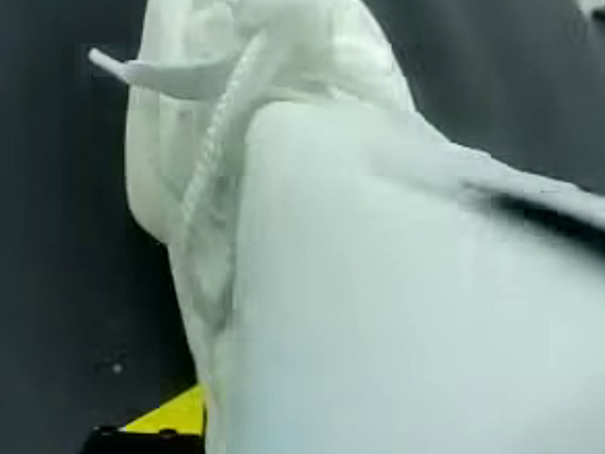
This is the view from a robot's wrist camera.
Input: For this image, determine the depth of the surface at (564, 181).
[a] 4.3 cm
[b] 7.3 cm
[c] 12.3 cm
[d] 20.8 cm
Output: [d]
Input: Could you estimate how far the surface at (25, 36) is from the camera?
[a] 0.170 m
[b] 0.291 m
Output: [a]
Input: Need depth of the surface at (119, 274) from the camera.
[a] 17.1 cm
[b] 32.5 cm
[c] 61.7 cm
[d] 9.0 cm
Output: [a]
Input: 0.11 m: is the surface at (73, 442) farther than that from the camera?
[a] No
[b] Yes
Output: [b]
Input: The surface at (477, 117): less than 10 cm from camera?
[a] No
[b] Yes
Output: [a]
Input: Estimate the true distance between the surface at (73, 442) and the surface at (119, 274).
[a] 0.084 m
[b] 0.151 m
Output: [a]
